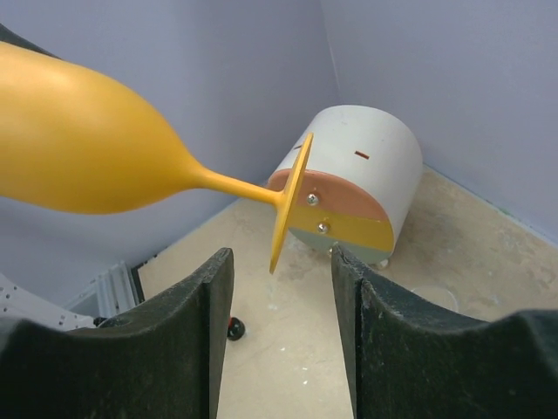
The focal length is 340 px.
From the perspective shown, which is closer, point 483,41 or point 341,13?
point 483,41

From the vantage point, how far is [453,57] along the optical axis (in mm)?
557

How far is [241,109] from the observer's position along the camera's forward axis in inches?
32.44

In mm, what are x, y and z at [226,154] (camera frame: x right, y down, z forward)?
(-149, -150, 872)

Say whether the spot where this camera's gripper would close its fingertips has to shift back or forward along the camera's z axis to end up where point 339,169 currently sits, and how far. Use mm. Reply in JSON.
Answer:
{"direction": "forward", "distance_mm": 349}

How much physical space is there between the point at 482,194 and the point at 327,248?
33.0 centimetres

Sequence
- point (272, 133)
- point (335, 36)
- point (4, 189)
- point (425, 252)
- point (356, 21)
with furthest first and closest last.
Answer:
point (272, 133)
point (335, 36)
point (356, 21)
point (425, 252)
point (4, 189)

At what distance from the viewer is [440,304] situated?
22.64 inches

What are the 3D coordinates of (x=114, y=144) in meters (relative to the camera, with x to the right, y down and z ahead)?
(-0.081, -0.033, 0.162)

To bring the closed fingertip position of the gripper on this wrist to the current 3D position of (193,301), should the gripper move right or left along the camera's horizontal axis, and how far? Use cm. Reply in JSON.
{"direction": "left", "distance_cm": 2.2}

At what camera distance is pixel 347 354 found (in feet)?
0.376

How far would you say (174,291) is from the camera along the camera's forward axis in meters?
0.095

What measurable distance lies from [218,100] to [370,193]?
46.4 cm

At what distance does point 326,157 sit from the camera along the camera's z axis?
1.700 ft

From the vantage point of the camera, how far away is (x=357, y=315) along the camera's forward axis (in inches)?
3.85

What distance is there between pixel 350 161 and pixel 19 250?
740 millimetres

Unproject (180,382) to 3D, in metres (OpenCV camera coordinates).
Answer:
(-0.022, 0.036, 0.073)

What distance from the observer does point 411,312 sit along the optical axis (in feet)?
0.253

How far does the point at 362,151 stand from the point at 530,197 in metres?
0.321

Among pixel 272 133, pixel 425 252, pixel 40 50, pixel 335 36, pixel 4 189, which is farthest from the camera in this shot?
pixel 272 133

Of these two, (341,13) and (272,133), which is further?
(272,133)

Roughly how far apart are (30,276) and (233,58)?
0.690 metres

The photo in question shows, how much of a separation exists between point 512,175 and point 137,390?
0.687 meters

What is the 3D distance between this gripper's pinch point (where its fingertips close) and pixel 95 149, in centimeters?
10.0

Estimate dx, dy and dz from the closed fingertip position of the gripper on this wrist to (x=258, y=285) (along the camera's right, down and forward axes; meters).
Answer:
(-0.054, 0.135, 0.573)

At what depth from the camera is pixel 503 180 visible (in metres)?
0.614

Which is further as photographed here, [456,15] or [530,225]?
[530,225]
